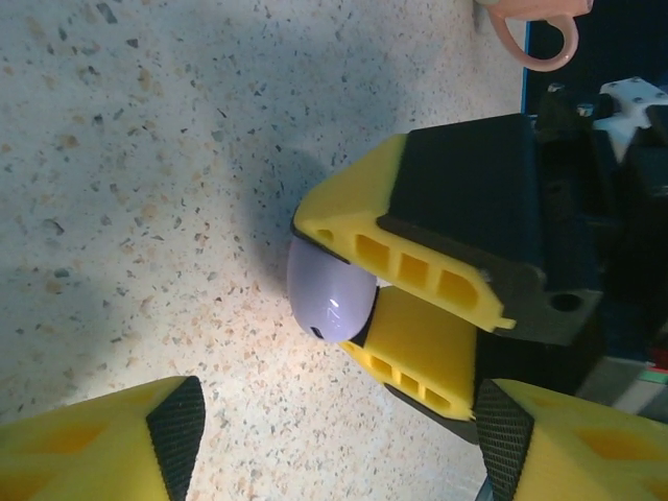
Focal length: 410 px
From the lens, the spot at pixel (326, 468) is about 19 centimetres away.
The spot at pixel (267, 292) lies at roughly 15 centimetres from the camera.
Comparing the spot at pixel (26, 17) with the spot at pixel (385, 53), the object at greater depth is the spot at pixel (385, 53).
distance from the spot at pixel (267, 292) to the spot at pixel (385, 53) is roughly 14 centimetres
A straight line from the spot at pixel (26, 17) to the spot at pixel (477, 216) would be 10 centimetres long.
